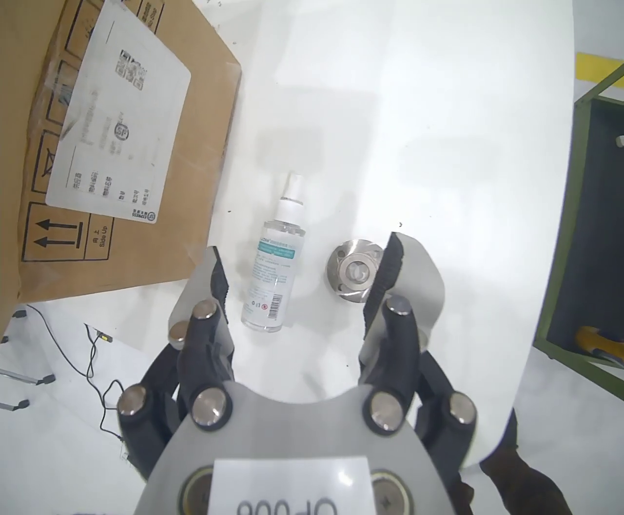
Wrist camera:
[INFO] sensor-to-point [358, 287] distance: 188 millimeters
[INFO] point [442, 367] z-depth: 191 millimeters
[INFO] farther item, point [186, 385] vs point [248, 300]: point [248, 300]
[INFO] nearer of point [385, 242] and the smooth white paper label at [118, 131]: the smooth white paper label at [118, 131]
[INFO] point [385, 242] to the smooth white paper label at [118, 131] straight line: 213 millimeters
